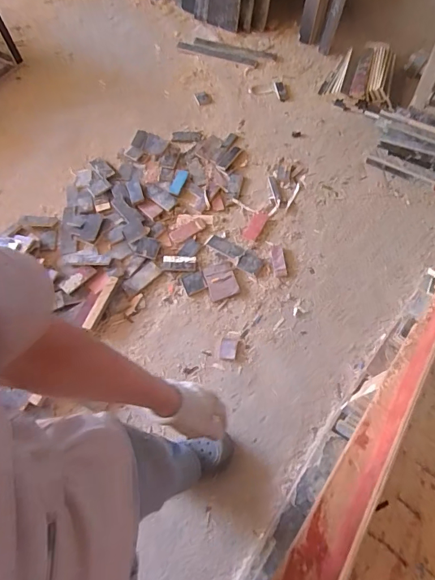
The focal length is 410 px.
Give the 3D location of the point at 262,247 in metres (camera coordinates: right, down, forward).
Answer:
(0.197, -0.197, 1.770)

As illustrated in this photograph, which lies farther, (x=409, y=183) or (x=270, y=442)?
(x=409, y=183)

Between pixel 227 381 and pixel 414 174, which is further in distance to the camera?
pixel 414 174

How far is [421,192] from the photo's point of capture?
1.824 meters

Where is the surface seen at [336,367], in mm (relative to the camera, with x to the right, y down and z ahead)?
(439, 266, 1534)

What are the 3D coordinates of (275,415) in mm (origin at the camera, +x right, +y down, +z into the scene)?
(205, 410, 1494)

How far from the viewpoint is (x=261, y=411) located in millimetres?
1501

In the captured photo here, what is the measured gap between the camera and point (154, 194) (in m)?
1.902

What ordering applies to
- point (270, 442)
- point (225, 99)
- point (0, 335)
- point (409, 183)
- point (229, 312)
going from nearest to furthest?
point (0, 335) < point (270, 442) < point (229, 312) < point (409, 183) < point (225, 99)

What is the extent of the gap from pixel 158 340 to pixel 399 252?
42.30 inches

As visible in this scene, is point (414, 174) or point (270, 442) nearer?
point (270, 442)

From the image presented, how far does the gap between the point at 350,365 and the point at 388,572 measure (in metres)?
0.843

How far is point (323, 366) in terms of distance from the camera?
154.1 cm

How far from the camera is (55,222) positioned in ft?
6.262

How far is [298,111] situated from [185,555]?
195.1cm

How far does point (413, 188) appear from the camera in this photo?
183.7 cm

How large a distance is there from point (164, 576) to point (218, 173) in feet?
4.942

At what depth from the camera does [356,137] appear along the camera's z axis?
77.54 inches

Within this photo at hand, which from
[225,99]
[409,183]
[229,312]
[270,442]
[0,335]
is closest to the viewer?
[0,335]

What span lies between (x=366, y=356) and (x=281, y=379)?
326 millimetres

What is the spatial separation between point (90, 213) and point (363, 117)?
1437 millimetres

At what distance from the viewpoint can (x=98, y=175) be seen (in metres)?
1.956

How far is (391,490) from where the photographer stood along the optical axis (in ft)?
2.546
